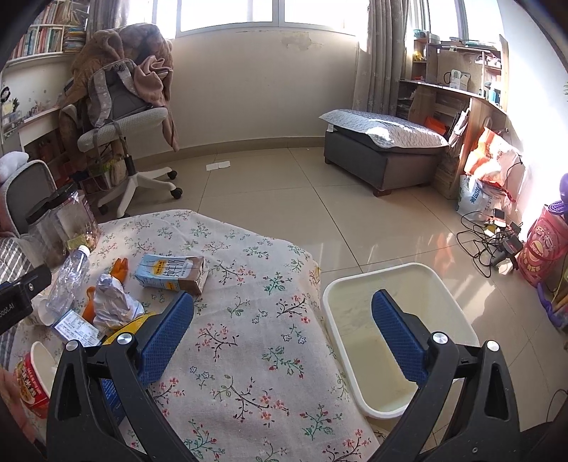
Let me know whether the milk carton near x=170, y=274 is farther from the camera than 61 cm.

no

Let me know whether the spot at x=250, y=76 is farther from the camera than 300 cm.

no

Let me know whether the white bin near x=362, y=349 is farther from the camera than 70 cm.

no

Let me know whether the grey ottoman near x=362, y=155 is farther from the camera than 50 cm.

yes

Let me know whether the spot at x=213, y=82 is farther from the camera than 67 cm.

yes

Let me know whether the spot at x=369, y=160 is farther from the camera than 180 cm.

no

